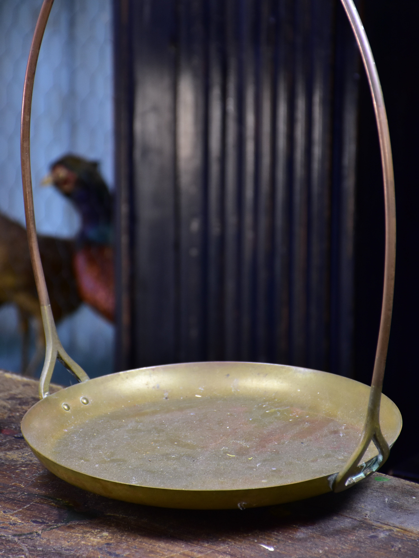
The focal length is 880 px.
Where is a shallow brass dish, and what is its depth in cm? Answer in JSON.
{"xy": [206, 435], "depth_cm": 61.4}
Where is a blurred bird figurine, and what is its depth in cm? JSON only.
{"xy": [92, 230], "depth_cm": 132.3}
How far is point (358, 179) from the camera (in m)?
0.993
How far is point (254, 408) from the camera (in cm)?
64.5
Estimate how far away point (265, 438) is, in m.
0.609
